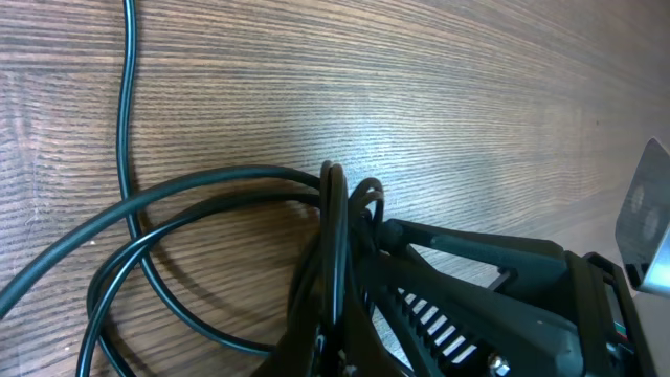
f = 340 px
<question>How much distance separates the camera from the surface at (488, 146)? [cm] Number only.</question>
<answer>24.7</answer>
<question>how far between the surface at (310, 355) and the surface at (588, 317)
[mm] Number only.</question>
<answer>110</answer>
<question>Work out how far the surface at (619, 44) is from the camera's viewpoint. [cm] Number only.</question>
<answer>42.9</answer>
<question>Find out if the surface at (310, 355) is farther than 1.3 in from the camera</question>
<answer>Yes.</answer>
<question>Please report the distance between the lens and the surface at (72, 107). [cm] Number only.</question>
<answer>10.3</answer>
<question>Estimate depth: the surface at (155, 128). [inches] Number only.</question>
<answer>4.6</answer>
